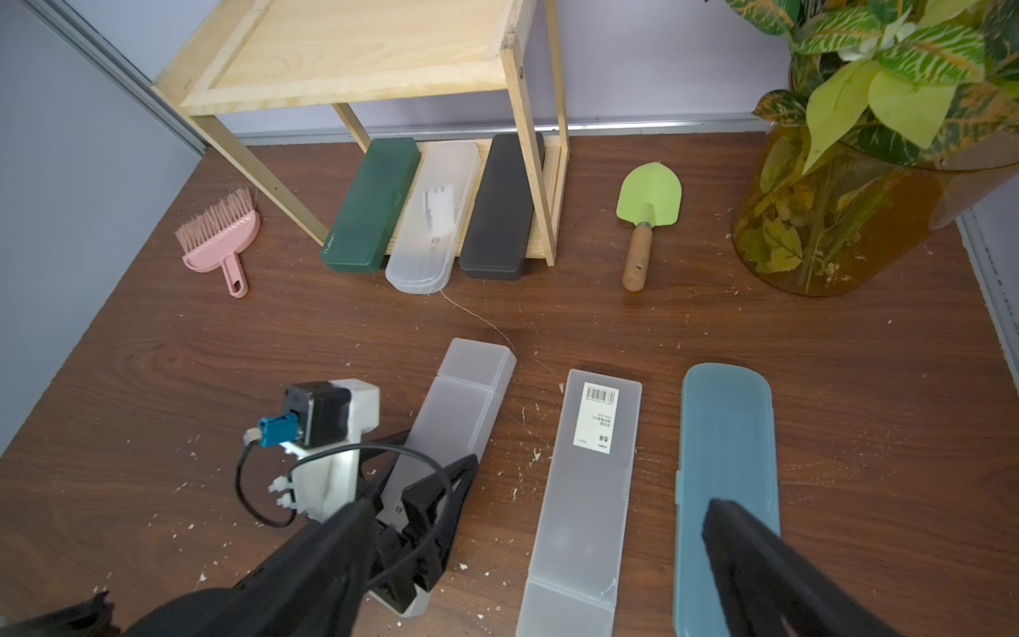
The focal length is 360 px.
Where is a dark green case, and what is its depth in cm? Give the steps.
Position in the image: (374, 203)
Edges: (346, 194), (401, 214)
Span in pixels = √((401 - 346)² + (214 - 194)²) = 59 px
True span ≈ 8.3 cm
Depth = focal length × true span / span in pixels = 360 × 8.3 / 59 = 50.6 cm
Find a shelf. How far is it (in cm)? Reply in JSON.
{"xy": [353, 50], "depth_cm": 28.4}
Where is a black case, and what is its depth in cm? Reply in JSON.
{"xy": [504, 203], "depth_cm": 43.9}
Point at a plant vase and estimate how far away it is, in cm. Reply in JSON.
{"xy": [827, 221], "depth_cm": 30.4}
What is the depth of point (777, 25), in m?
0.235
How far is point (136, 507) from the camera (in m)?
0.407
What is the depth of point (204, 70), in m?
0.302
